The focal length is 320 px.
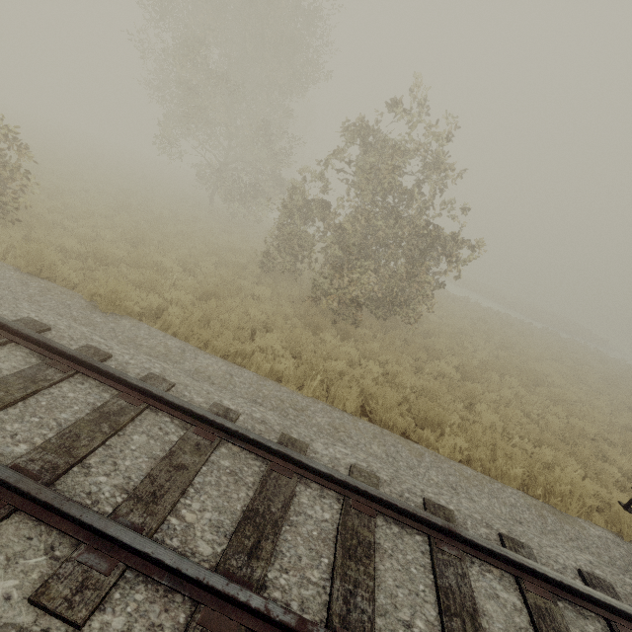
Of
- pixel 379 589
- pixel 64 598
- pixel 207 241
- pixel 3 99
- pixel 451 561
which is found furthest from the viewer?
pixel 3 99

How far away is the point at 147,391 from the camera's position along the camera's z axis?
13.0 feet

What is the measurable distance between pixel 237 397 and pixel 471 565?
362cm

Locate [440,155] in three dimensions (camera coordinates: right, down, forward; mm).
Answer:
(3425, -4400, 8664)

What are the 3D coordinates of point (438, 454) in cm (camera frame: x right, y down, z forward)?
(218, 246, 560)

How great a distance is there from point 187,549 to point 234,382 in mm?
2765

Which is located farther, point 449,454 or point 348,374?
point 348,374

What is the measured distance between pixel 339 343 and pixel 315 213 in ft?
16.5

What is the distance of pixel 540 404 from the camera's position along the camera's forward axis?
33.2 ft

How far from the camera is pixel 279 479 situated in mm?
3658

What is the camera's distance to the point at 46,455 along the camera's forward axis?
9.81 feet

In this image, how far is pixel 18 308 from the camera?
489cm

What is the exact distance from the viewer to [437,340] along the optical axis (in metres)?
12.2

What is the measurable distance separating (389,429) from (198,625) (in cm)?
456

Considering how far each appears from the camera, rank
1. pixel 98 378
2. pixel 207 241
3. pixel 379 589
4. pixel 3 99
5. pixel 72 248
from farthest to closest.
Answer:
1. pixel 3 99
2. pixel 207 241
3. pixel 72 248
4. pixel 98 378
5. pixel 379 589

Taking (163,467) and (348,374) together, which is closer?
(163,467)

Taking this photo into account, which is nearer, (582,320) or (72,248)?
(72,248)

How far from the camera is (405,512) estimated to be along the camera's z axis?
12.1 feet

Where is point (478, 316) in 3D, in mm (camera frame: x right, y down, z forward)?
(10378, 32, 20188)

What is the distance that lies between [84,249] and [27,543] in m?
8.11

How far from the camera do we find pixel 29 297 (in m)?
5.49

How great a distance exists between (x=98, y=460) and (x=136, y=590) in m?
1.30
